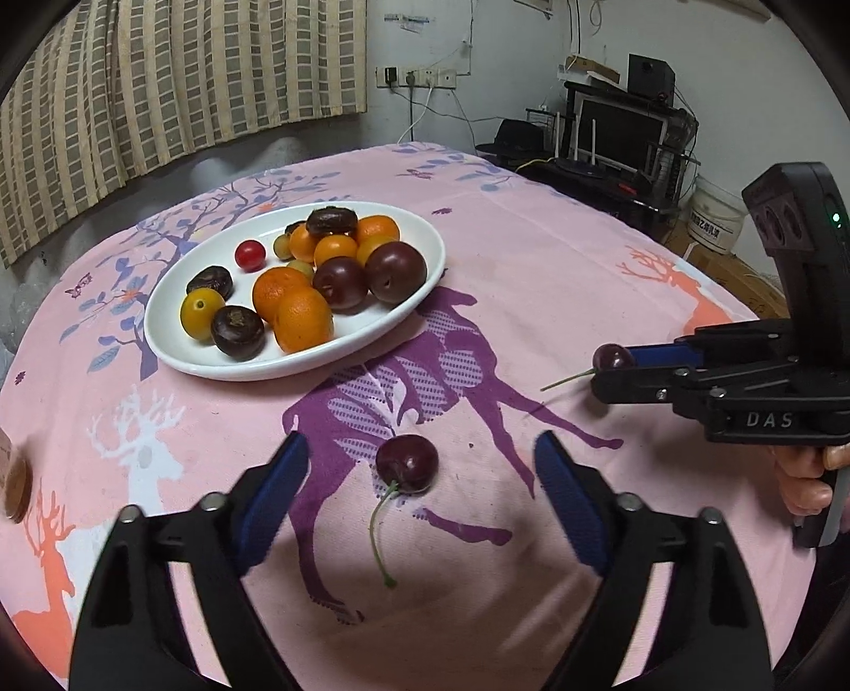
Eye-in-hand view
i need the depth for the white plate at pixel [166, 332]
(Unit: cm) 19.2 centimeters or so.
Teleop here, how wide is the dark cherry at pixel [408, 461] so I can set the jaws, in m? The dark cherry at pixel [408, 461]: about 0.028 meters.
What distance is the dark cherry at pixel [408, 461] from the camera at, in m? Roughly 0.134 meters.
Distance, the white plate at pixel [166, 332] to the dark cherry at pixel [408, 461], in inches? My estimate is 8.1 inches.
